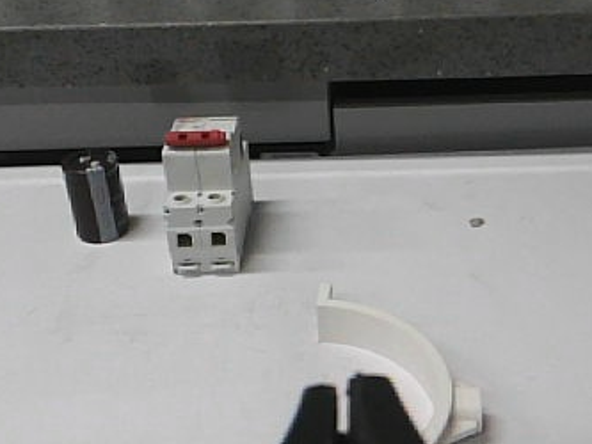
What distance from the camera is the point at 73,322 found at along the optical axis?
0.439 meters

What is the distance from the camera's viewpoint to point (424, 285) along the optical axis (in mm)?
444

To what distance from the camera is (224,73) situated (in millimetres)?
539

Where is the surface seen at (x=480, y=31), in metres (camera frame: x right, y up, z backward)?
(0.109, 0.112, -0.509)

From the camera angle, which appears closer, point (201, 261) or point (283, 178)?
point (201, 261)

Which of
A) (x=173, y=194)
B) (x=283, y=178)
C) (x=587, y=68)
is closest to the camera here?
(x=173, y=194)

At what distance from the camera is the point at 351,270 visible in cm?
46.0

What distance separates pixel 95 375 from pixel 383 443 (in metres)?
0.327

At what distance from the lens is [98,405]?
38.5 cm

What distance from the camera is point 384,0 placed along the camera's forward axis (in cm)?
54.2

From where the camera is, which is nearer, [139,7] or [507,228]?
[507,228]

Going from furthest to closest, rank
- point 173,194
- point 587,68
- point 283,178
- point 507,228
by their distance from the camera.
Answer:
point 283,178 > point 587,68 > point 507,228 > point 173,194

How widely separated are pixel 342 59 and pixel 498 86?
11.0cm

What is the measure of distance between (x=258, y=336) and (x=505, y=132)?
0.790ft

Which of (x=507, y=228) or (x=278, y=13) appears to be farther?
(x=278, y=13)

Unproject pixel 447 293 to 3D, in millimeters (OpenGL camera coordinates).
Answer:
(76, -36, -435)

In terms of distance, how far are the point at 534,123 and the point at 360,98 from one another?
11.5 centimetres

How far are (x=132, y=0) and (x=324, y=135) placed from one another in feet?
0.493

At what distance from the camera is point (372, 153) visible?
0.580m

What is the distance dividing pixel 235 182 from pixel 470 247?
13.1 cm

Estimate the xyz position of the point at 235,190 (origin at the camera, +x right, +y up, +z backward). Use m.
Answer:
(-0.032, 0.016, -0.464)

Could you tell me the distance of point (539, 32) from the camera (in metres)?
0.506

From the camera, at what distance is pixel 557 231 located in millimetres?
477
